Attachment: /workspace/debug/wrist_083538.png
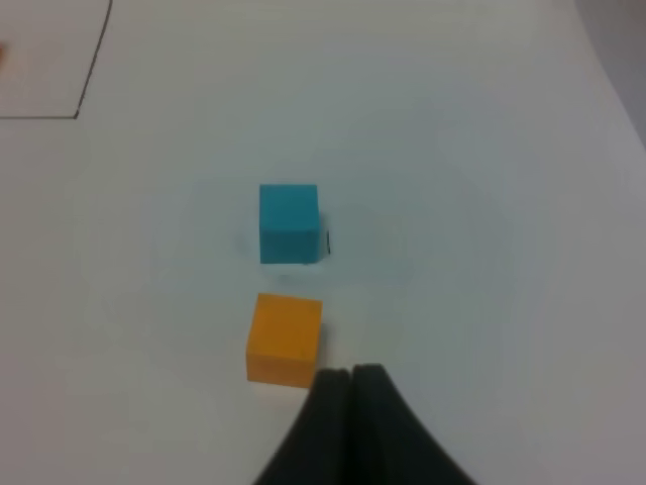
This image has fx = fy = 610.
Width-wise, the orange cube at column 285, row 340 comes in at 4 centimeters.
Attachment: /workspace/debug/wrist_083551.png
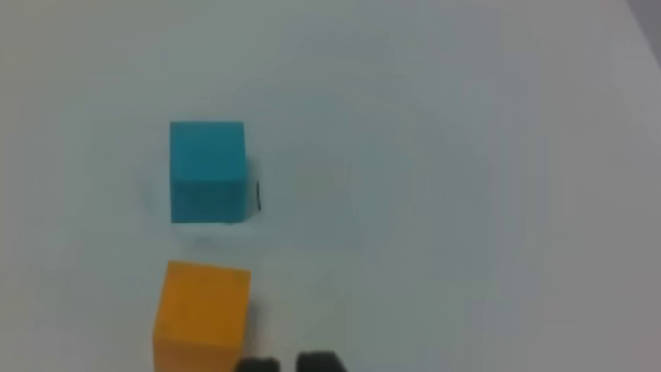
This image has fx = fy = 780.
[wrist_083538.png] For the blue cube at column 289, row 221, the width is 4 centimeters.
